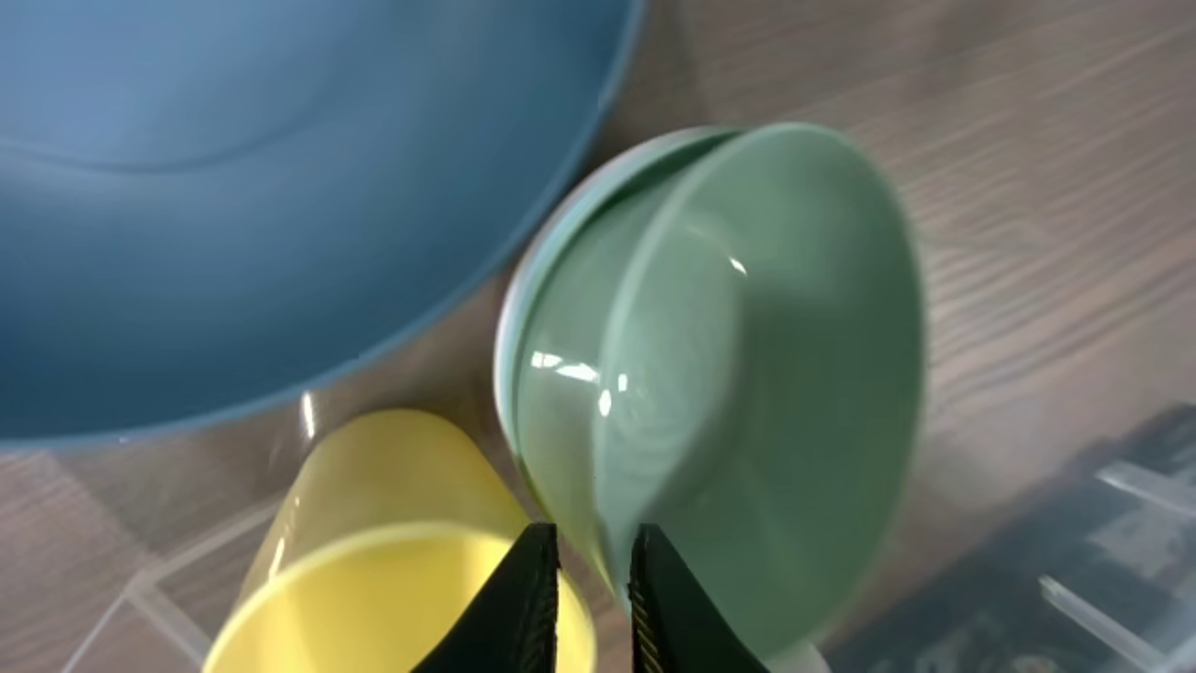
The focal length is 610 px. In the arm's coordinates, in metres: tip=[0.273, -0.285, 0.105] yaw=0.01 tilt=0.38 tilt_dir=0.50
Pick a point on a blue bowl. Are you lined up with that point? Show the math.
Blue bowl: pixel (288, 161)
Where the gripper would land: (480, 349)
Gap right in the picture: about -0.050 m
Gap up in the picture: about 0.059 m
Picture right, in the arm's axes = (cos(yaw), sin(yaw)) = (cos(0.01), sin(0.01)) = (1.000, 0.010)
Picture up, in the arm's axes = (-sin(yaw), cos(yaw)) = (-0.010, 1.000)
Move = gap right * picture right + gap up * picture up = -0.050 * (1.000, 0.010) + 0.059 * (-0.010, 1.000) = (-0.051, 0.058) m
Target = tip + move = (0.273, -0.285) + (-0.051, 0.058) = (0.222, -0.227) m
Distance to move = sqrt((-0.051)^2 + 0.058^2) = 0.077 m
Lined up (within 0.02 m)? 0.077 >= 0.02, so no
